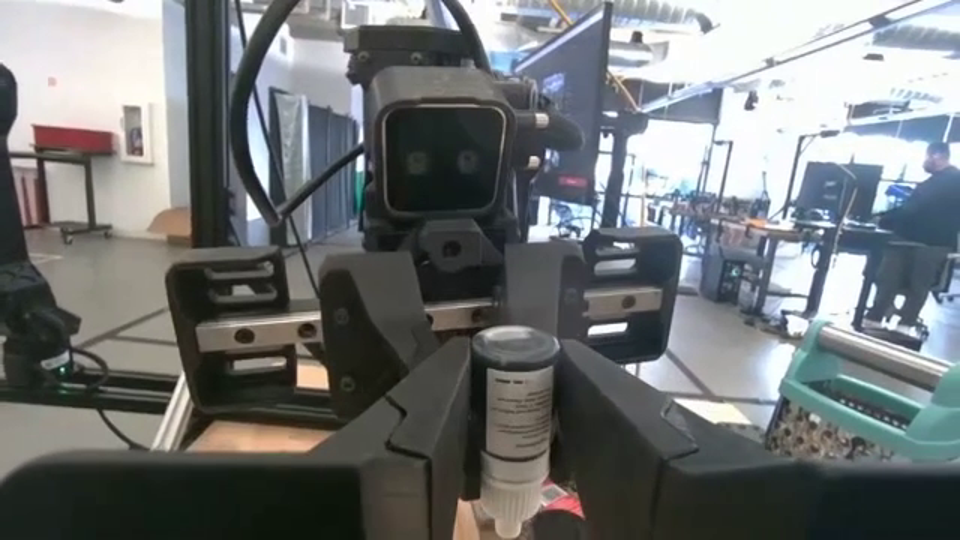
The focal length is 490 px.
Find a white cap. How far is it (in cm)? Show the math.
Position in the image: (512, 479)
Endpoints: (480, 495), (540, 495)
Size in pixels = 540 − 480 = 60 px
Actual size ≈ 1.3 cm
Distance = focal length × actual size ÷ size in pixels = 490 × 1.3 ÷ 60 = 10.6 cm
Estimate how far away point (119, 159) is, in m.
4.979
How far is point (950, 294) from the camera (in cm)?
400.7
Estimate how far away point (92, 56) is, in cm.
481.3
